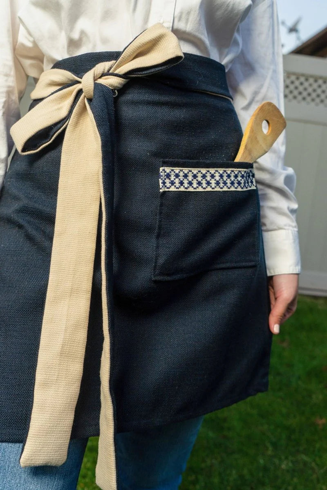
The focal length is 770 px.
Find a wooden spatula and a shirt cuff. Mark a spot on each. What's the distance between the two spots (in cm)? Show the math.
Wooden spatula: at (257, 134), depth ≈ 127.7 cm
Shirt cuff: at (282, 251), depth ≈ 138.6 cm
Gap in the image plane ≈ 20.3 cm
Depth gap = 138.6 - 127.7 = 10.9 cm
Straight-line distance = √(gap in the image plane² + depth gap²) = √(20.3² + 10.9²) = 23.0 cm
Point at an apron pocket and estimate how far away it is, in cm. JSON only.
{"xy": [205, 217], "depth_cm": 118.4}
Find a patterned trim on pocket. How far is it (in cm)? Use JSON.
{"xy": [206, 179], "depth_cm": 119.1}
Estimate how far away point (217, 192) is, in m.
1.20
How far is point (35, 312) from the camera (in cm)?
110.8
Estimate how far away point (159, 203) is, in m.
1.15
